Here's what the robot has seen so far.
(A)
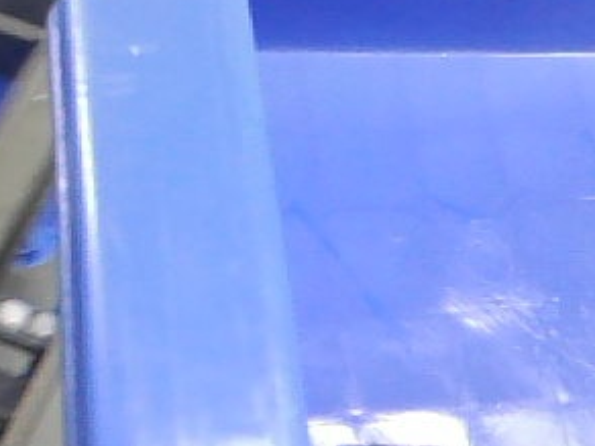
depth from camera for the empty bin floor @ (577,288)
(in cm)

31.2

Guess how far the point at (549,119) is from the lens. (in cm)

33.2

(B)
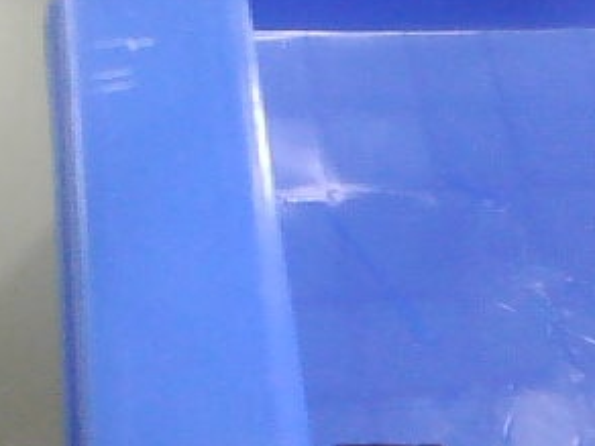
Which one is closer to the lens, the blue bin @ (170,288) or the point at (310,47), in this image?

blue bin @ (170,288)

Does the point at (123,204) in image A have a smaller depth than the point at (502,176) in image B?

Yes

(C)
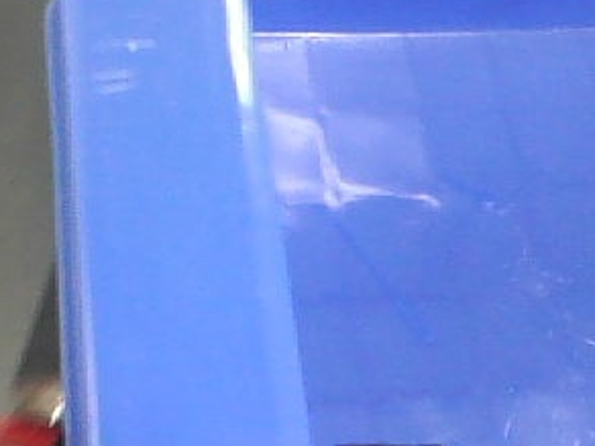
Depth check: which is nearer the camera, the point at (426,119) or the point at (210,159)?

point at (210,159)

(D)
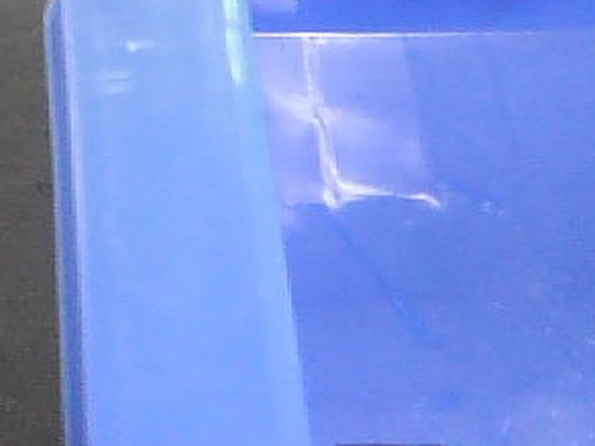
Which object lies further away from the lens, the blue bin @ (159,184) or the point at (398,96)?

point at (398,96)

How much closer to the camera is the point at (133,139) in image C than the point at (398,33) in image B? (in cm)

22.1

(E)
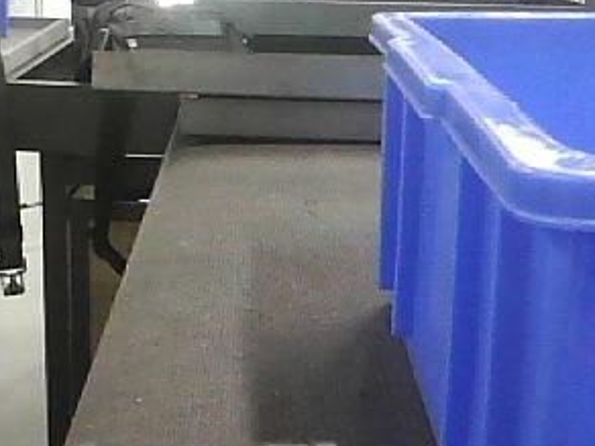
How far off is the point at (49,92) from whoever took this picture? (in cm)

133.9

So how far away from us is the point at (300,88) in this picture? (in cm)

97.9

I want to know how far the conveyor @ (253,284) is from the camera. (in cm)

64.0

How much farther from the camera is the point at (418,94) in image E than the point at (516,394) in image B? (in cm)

10.2

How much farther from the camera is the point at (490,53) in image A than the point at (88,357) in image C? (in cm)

23.5

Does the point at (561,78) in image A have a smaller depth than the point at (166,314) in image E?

Yes

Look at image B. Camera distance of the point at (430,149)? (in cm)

31.4

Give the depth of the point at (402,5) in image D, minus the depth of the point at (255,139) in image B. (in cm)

22.1

